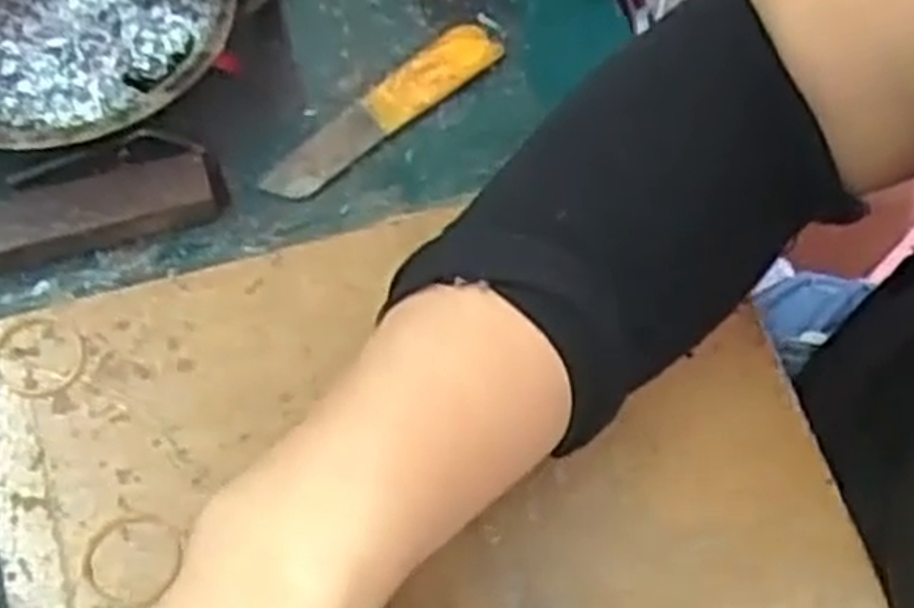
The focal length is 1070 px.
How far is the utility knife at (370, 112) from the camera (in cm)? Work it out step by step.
Opposite edges: (267, 193), (495, 31)
Actual span across the view ≈ 10.0 cm
Span in pixels = sqrt((495 - 267)^2 + (193 - 31)^2) = 280 px
Distance from the camera = focal length * actual span / span in pixels = 1070 * 10.0 / 280 = 38.2 cm
